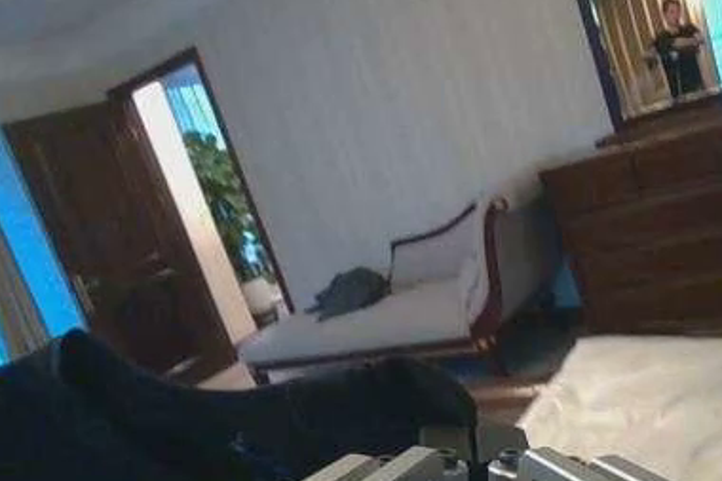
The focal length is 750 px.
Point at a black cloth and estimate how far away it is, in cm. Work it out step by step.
Location: (679, 61)
Endpoints: (674, 31), (691, 92)
Apparent size = sqrt((691 - 674)^2 + (92 - 31)^2) = 63 px
Real size: about 25.8 cm
Depth = focal length * real size / apparent size = 750 * 25.8 / 63 = 307.1 cm
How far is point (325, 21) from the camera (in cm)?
390.2
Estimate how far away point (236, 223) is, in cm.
576.3
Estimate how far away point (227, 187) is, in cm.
567.0
